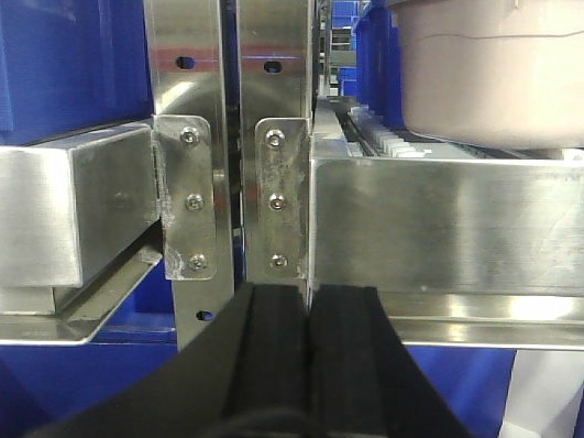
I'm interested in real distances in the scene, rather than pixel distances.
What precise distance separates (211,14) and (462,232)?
0.678 ft

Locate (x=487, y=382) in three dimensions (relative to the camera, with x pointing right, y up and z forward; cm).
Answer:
(31.9, -26.6, 89.3)

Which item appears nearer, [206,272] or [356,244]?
[356,244]

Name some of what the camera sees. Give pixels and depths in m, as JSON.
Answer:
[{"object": "rail", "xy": [484, 236], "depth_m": 0.260}, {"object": "bin", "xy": [528, 61], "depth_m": 0.426}]

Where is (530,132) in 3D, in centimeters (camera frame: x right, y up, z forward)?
(19.8, 7.2, 44.9)

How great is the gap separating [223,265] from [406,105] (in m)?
0.277

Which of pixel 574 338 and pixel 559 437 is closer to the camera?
pixel 574 338

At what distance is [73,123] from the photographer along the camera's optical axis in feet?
1.494

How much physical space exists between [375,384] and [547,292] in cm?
22.3

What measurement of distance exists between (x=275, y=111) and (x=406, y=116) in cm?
25.7

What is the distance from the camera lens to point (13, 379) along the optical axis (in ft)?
2.905

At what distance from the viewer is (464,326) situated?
0.278m

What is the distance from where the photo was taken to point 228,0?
33.9 centimetres

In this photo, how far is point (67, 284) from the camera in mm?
266

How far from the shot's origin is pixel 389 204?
26.0 cm

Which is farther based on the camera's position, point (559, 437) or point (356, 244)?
point (559, 437)

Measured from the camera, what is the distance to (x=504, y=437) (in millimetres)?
901

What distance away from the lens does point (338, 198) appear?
0.865 ft
